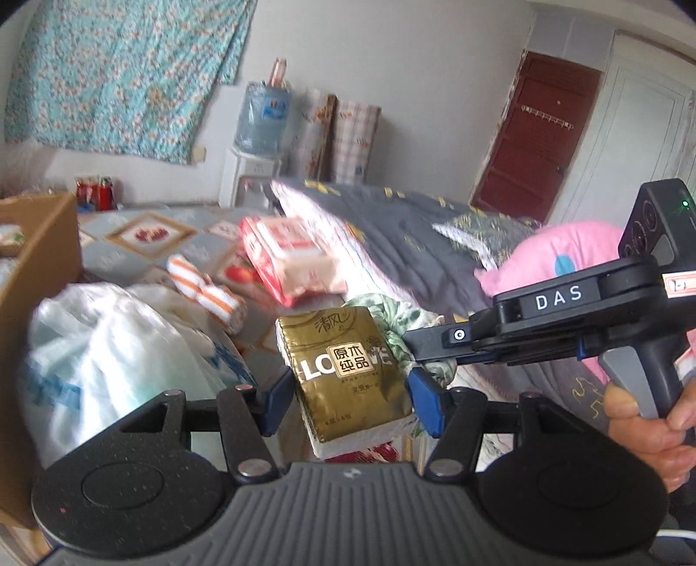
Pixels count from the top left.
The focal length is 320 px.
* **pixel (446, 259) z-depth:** 64 cm.
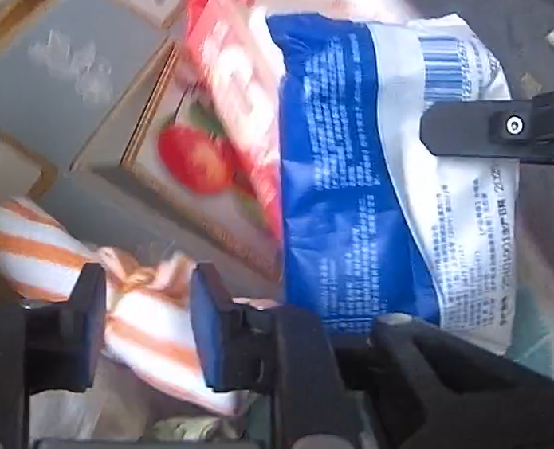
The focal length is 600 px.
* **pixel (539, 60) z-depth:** 57 cm.
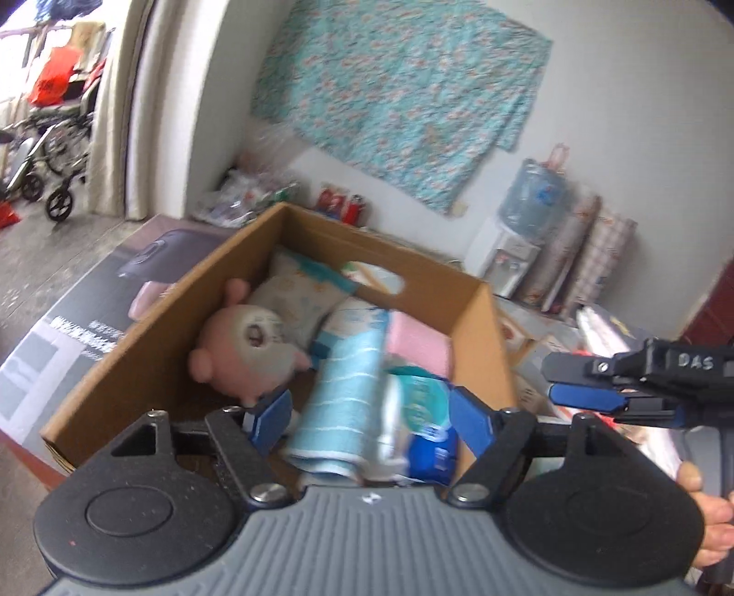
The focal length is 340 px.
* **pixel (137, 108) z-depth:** 93 cm.
